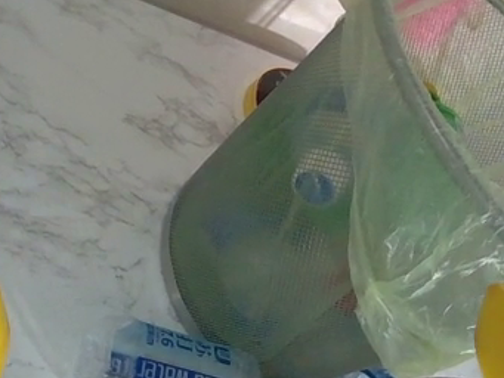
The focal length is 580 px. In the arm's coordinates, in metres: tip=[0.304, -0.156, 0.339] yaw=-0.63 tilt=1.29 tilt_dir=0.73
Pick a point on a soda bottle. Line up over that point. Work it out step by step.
Soda bottle: pixel (172, 377)
Where the gripper would land: below the image
Gap right in the image ≈ 0.137 m
Gap up in the image ≈ 0.079 m
Image right, in the arm's axes = (cos(yaw), sin(yaw)) = (cos(-0.63), sin(-0.63)) = (0.808, -0.589)
Image up, in the arm's axes = (-sin(yaw), cos(yaw)) = (0.589, 0.808)
Move = gap right · image right + gap up · image up = 0.137 · (0.808, -0.589) + 0.079 · (0.589, 0.808) = (0.157, -0.017) m
New position = tip + move = (0.304, -0.156) + (0.157, -0.017) = (0.461, -0.173) m
Distance to move = √(0.157² + (-0.017)²) = 0.158 m
Lined up already (within 0.02 m)? 0.158 ≥ 0.02, so no
